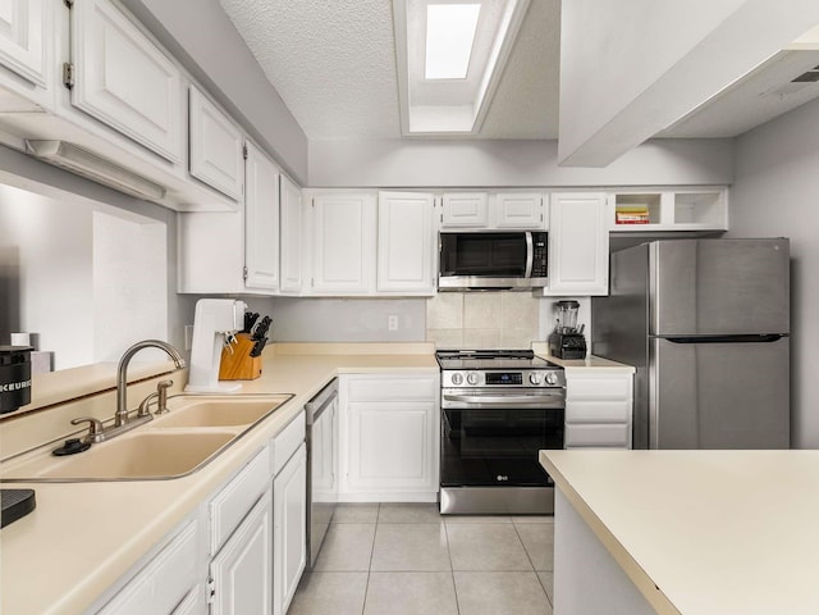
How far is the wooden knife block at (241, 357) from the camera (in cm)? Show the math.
Edges: (240, 332), (240, 381)
Physical size ≈ 24.5 cm
Apparent size = 381 - 332 = 49 px
Focal length ≈ 430 px
Depth = focal length × physical size / apparent size = 430 × 24.5 / 49 = 215.0 cm
